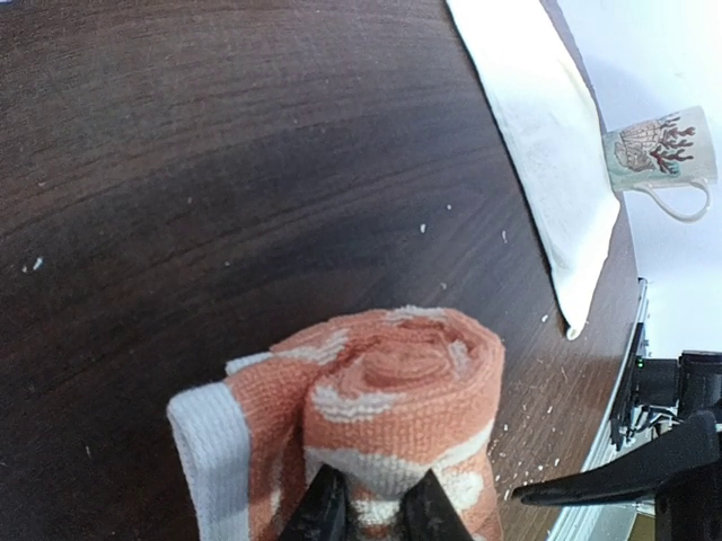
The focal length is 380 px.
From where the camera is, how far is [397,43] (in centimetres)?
14.8

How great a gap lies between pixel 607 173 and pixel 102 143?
46.0 cm

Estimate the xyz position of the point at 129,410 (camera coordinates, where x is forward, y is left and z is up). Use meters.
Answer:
(0.076, 0.059, -0.031)

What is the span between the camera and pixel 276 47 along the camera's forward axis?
0.354 feet

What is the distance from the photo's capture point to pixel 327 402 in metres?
0.07

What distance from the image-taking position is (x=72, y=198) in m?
0.07

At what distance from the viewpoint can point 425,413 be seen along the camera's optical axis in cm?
7.0

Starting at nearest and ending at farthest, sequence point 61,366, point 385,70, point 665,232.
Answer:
1. point 61,366
2. point 385,70
3. point 665,232

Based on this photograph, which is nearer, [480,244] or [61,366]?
[61,366]

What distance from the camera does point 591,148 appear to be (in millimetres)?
328

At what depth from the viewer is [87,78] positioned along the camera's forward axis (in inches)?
2.74

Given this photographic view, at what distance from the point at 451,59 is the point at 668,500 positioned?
237 millimetres

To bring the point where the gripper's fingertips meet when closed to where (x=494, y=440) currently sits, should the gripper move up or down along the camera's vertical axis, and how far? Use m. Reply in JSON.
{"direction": "down", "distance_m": 0.029}

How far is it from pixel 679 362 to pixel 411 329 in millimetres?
470

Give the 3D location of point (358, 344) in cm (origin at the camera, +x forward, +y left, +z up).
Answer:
(8.7, 0.3, -1.4)

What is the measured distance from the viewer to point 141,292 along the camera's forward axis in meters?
0.08

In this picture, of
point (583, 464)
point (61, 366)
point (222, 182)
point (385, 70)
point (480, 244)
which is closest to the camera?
point (61, 366)

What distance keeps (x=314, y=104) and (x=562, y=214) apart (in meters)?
0.21

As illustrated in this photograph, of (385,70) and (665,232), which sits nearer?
(385,70)

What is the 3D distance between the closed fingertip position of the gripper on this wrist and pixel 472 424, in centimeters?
3.5

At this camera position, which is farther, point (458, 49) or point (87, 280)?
point (458, 49)

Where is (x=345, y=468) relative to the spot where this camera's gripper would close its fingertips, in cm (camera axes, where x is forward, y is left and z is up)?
(-2.0, 0.6, 1.4)

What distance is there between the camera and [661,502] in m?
0.11

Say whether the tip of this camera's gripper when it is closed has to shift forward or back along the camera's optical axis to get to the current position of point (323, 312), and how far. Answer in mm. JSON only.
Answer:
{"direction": "forward", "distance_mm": 23}

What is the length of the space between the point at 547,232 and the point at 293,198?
0.582ft

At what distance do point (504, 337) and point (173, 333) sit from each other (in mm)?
158

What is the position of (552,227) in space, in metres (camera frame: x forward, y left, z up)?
(0.232, -0.121, 0.036)
